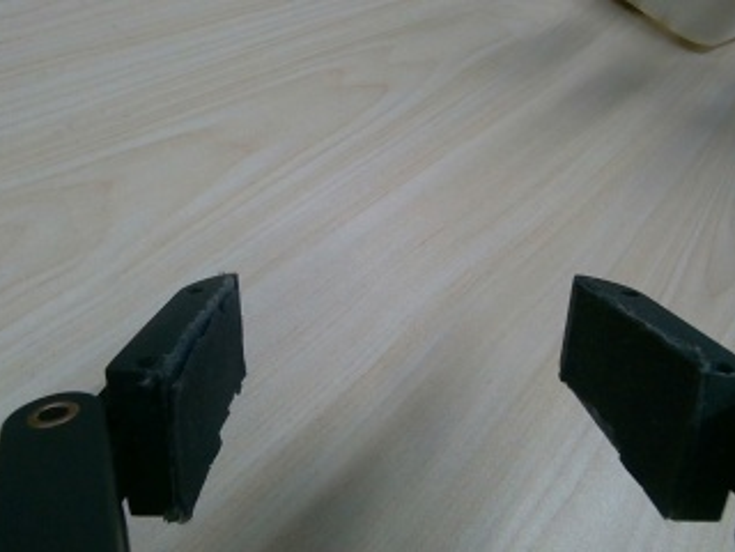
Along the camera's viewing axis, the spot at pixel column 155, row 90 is 20.5 cm out.
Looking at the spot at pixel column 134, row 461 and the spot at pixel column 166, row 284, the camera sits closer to the spot at pixel column 134, row 461.
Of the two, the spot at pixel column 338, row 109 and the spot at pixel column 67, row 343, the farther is the spot at pixel column 338, row 109.
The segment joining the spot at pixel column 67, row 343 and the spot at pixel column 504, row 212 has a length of 16.3 cm.
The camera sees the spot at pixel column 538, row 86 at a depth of 27.1 cm.
